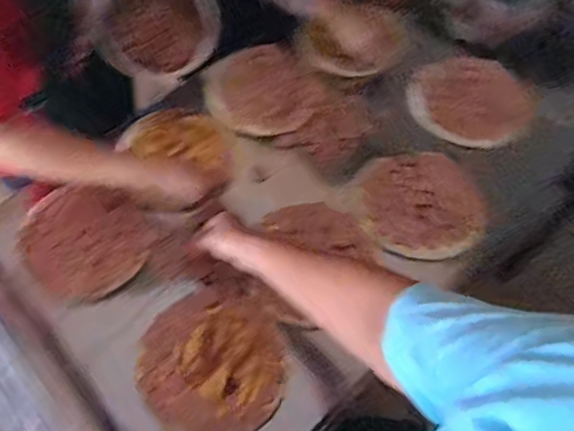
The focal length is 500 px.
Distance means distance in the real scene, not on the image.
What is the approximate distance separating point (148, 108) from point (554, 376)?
2.557 ft

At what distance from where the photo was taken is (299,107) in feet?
2.990

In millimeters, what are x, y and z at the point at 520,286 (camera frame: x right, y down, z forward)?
(337, 102, 734)

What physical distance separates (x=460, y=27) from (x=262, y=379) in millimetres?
818

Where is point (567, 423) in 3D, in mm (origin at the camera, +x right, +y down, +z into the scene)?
(126, 94, 230)

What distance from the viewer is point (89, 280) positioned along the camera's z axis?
72.4 cm

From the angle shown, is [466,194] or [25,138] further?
[466,194]

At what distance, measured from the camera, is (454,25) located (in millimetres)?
1067

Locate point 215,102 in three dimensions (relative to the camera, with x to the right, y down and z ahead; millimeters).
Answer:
(-131, -206, 913)

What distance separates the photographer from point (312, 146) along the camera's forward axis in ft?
2.940

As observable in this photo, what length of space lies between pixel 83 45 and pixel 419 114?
59.9 centimetres

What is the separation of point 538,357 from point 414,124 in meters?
0.759

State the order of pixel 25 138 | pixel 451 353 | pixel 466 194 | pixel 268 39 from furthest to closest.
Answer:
pixel 268 39, pixel 466 194, pixel 25 138, pixel 451 353

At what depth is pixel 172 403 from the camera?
2.145 feet

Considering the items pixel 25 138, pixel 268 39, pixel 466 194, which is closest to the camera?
pixel 25 138

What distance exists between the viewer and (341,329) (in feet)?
1.703

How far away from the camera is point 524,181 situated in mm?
887

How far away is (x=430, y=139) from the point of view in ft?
3.121

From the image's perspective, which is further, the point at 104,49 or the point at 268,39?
the point at 268,39

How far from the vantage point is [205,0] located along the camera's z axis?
2.886 feet

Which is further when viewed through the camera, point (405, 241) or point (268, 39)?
point (268, 39)

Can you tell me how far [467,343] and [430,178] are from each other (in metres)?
0.532

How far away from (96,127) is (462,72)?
2.300 ft
